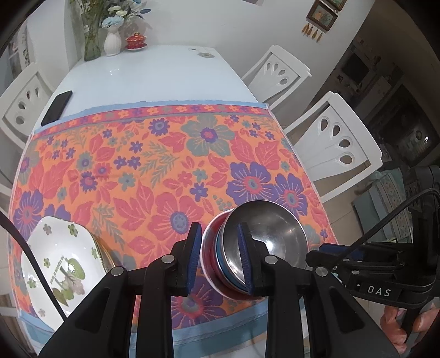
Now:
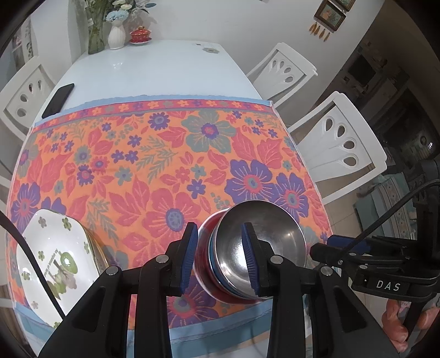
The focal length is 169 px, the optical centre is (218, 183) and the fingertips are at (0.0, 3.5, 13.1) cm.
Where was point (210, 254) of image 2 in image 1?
[217, 253]
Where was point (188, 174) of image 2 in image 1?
[190, 178]
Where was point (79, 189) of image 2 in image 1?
[83, 196]
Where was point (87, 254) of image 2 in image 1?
[95, 259]
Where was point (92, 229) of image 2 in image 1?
[98, 234]
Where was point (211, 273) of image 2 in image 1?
[219, 271]
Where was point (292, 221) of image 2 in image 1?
[293, 219]
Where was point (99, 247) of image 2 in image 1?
[107, 252]
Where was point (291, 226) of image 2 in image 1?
[292, 224]
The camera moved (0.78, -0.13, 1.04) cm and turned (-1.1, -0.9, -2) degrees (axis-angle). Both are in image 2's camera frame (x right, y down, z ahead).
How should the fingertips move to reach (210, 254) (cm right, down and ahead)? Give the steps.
Match in image 1: (217, 253)
Lens distortion: small
Corrected for the turn = (217, 253) rotated by (1.1, 0.9, 2) degrees = (217, 249)
Shift in x = 217 - 210 = 7 px, too small to triangulate
Depth by eye ≈ 16.6 cm
Right of the camera ≈ -0.9 cm
Down from the camera ≈ 7.4 cm
Offset = (right, down, depth) - fingertips = (-0.9, 7.4, 16.6) - (0.0, 3.5, 13.1) = (-0.9, 3.9, 3.5) cm
Between the fingers? no
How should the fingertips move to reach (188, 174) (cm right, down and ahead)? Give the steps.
Match in image 1: (190, 178)
Lens distortion: small
Corrected for the turn = (190, 178) rotated by (1.1, 0.9, 2) degrees = (193, 174)
Shift in x = 193 - 188 = 5 px, too small to triangulate
Depth by eye ≈ 30.2 cm
Right of the camera ≈ -5.5 cm
Down from the camera ≈ -1.7 cm
Offset = (right, down, depth) - fingertips = (-5.5, -1.7, 30.2) - (0.0, 3.5, 13.1) = (-5.5, -5.2, 17.1) cm
Between the fingers? no
